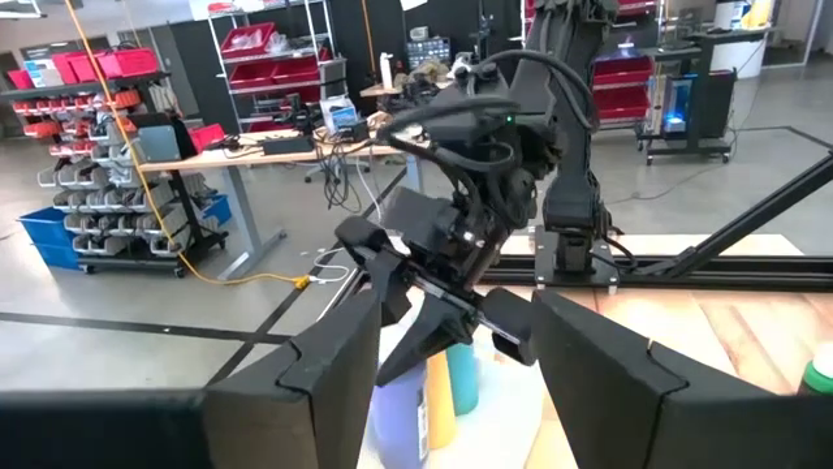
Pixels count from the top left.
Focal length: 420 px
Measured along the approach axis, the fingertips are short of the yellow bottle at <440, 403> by 9.0 inches.
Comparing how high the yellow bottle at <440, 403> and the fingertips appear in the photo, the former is lower.
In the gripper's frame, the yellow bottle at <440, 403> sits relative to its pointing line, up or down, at 9.1 inches down.
